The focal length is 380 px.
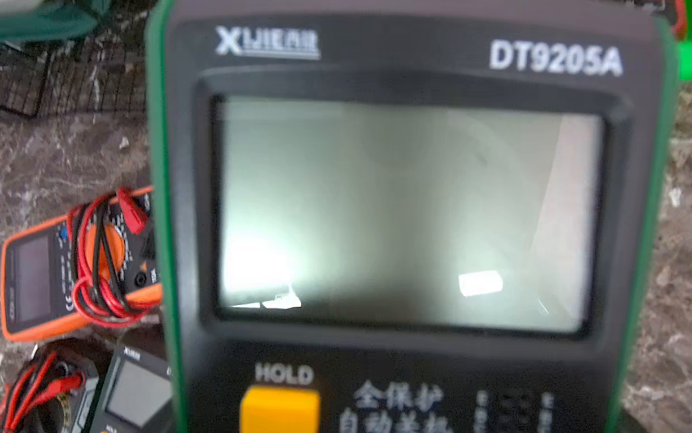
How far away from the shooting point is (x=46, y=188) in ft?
1.301

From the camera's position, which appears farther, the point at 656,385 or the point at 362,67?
the point at 656,385

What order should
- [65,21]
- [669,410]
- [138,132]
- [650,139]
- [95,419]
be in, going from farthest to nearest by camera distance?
[138,132], [95,419], [65,21], [669,410], [650,139]

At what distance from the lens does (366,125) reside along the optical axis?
0.198 feet

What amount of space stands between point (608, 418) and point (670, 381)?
22.2 cm

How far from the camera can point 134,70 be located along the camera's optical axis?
0.379 meters

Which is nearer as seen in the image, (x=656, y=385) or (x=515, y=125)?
(x=515, y=125)

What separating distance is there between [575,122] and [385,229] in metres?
0.035

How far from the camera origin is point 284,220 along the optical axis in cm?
6.6

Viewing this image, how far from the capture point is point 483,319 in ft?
0.212

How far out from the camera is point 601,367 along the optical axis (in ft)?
0.202

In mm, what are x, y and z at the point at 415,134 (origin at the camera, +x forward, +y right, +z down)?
(60, 12, -13)

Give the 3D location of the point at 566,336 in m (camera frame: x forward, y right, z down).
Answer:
(0.063, 0.038, 0.019)

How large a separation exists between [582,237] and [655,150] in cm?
1.7

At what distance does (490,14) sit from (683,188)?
10.25 inches

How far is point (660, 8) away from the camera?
7.74 inches

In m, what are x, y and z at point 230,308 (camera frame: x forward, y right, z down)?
(0.069, -0.019, 0.014)

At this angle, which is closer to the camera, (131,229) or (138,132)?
(131,229)

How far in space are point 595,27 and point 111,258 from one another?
0.328 meters

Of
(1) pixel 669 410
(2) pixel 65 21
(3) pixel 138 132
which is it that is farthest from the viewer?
(3) pixel 138 132

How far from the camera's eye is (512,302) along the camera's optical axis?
63 mm

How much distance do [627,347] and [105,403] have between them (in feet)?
1.155

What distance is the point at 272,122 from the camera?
0.202 feet
